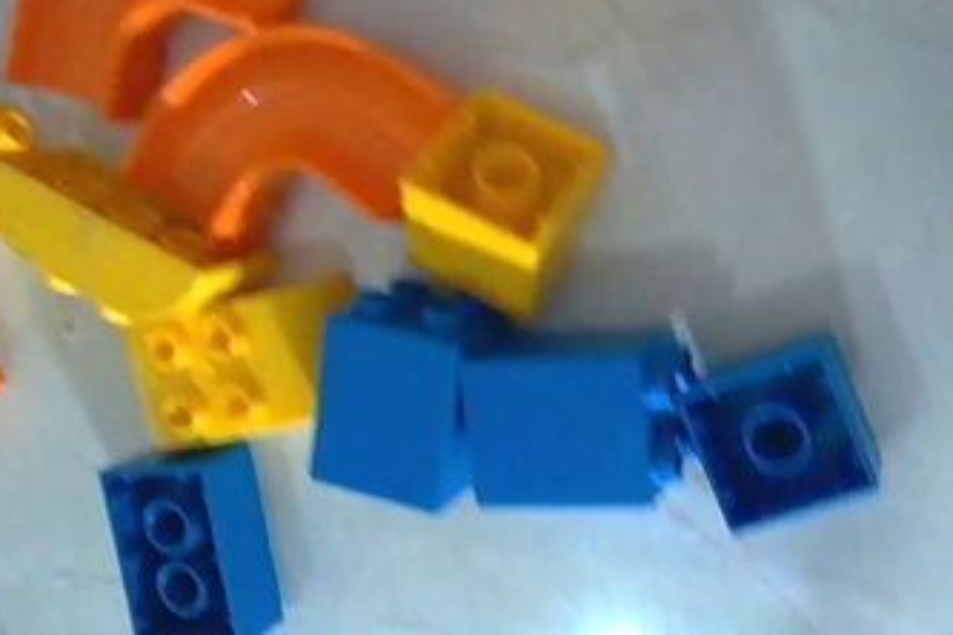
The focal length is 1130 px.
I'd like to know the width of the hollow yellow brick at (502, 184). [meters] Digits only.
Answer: 0.036
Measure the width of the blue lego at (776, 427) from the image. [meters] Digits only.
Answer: 0.034
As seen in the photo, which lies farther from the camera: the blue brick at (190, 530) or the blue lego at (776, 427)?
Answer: blue brick
